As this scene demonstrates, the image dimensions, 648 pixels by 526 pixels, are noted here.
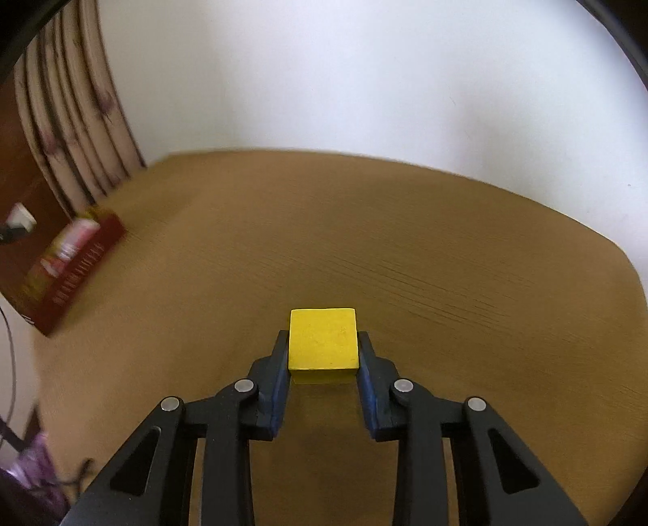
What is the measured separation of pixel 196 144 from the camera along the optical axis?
22.40 inches

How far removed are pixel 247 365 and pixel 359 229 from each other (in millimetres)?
159

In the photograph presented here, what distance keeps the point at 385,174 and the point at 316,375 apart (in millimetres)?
288

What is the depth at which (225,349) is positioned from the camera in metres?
0.17

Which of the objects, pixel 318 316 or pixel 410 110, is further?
pixel 410 110

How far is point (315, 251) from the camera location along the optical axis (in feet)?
0.73

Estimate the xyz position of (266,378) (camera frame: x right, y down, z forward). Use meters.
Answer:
(-0.020, 0.038, 0.084)

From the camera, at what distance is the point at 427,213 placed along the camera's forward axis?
24.3cm

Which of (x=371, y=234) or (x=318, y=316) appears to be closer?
(x=318, y=316)

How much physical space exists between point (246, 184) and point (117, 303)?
0.25 m

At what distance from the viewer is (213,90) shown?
40.7cm

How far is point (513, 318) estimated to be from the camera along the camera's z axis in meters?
0.15

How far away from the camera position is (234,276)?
0.22m

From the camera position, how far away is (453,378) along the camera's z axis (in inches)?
5.19

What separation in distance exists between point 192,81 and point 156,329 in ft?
1.91

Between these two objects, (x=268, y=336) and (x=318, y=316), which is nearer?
(x=318, y=316)

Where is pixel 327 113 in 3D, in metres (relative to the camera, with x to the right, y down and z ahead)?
(0.010, -0.264, 0.350)

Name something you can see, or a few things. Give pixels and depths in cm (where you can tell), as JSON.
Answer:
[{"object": "yellow cube", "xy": [323, 344], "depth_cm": 10.5}, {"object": "red box", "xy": [73, 271]}]
